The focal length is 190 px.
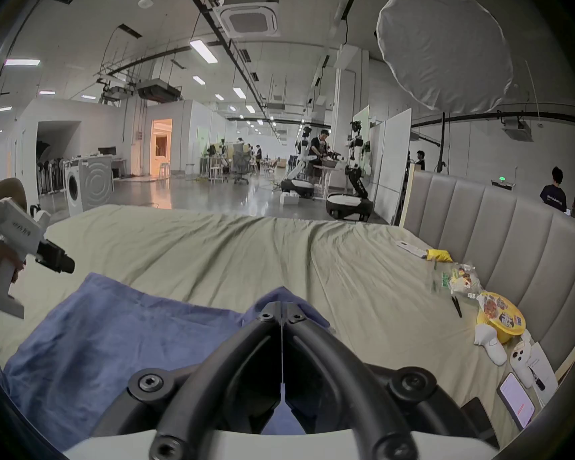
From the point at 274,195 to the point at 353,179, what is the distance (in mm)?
1927

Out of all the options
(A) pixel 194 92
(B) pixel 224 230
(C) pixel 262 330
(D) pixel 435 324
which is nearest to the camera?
(C) pixel 262 330

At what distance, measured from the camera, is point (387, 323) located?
340 mm

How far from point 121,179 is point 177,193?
3.938 metres

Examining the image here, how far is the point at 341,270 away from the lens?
533mm

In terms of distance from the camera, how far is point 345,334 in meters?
0.315

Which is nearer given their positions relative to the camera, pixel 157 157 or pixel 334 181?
pixel 334 181

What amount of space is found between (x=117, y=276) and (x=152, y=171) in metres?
7.698

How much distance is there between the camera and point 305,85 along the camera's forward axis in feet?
20.257

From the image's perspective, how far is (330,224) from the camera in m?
0.930

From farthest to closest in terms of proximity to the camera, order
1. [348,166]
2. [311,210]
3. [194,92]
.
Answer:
[194,92], [311,210], [348,166]

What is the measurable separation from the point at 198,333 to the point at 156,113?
8.474 metres

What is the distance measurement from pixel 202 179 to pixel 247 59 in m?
4.908

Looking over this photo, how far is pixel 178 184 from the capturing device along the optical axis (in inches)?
188.37

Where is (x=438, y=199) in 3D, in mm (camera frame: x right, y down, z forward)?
(705, -133, 701)

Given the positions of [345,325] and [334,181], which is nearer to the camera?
[345,325]

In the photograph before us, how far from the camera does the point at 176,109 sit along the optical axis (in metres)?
5.369

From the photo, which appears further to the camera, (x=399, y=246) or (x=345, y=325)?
(x=399, y=246)

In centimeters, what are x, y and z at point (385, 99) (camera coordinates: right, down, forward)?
(384.8, -498.1, 554.9)

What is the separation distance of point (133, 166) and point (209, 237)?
766.5 centimetres

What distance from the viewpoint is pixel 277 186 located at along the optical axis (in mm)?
5085

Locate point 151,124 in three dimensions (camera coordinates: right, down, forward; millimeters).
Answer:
(-5333, -4078, 5388)

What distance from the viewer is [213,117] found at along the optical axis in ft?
20.680
